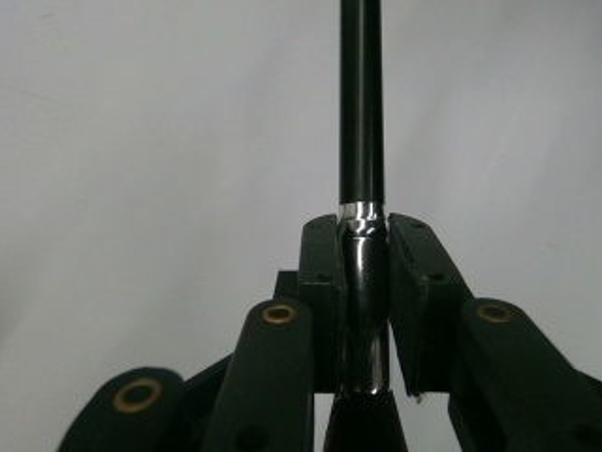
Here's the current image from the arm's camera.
Which has the lower depth value, point 183,326 or point 106,403? Format: JSON
=> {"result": "point 106,403"}
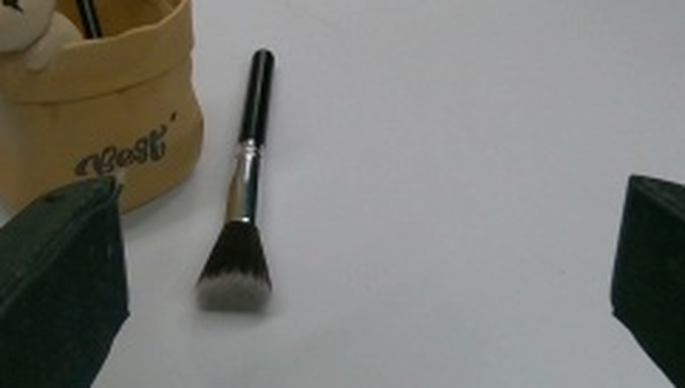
Which has the lower depth value, point 660,301 or point 83,145? Format: JSON
=> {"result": "point 660,301"}
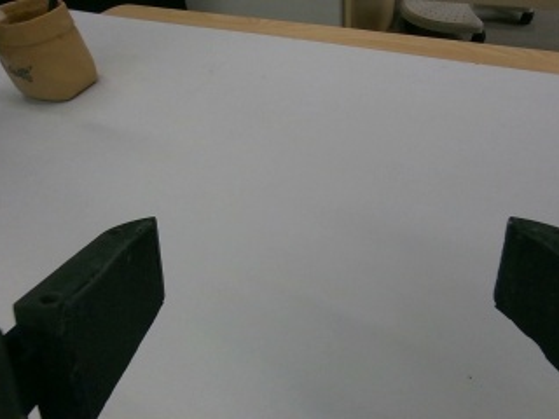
Which has the lower depth value, point 331,236 or point 444,372? Format: JSON
=> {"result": "point 444,372"}
